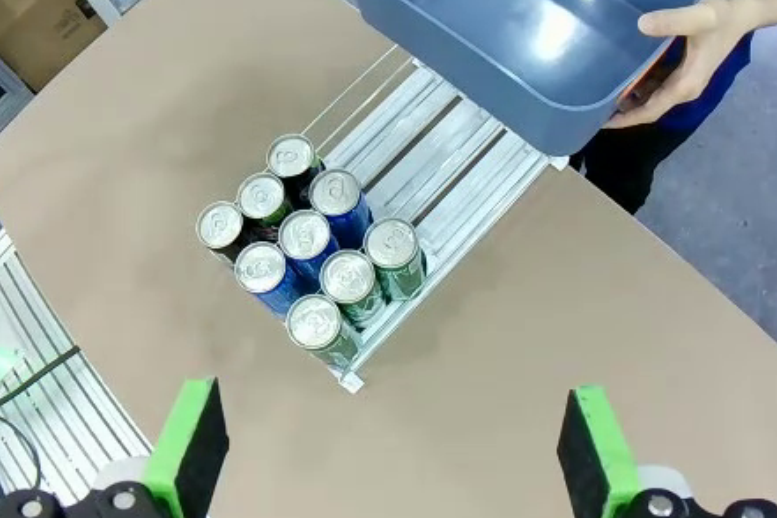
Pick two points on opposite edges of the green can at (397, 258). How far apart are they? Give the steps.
Real span ~ 4.4 cm
Edge pixels: (375, 267), (420, 250)
Apparent span = sqrt((420 - 375)**2 + (267 - 250)**2) = 48 px
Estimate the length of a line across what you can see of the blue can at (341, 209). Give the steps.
Real span ~ 4.2 cm
Edge pixels: (326, 217), (364, 198)
Apparent span = sqrt((364 - 326)**2 + (217 - 198)**2) = 42 px
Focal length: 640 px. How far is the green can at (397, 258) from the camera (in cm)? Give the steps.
Depth = focal length * real span / apparent span = 640 * 4.4 / 48 = 58.7 cm
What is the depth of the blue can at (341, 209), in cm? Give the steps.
Depth = focal length * real span / apparent span = 640 * 4.2 / 42 = 64.0 cm
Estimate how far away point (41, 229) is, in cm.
82.5
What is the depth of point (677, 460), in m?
0.618
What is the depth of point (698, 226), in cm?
159.4
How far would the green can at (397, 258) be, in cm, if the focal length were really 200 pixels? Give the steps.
Depth = focal length * real span / apparent span = 200 * 4.4 / 48 = 18.3 cm
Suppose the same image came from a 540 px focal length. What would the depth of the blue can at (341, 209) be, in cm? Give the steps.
Depth = focal length * real span / apparent span = 540 * 4.2 / 42 = 54.0 cm
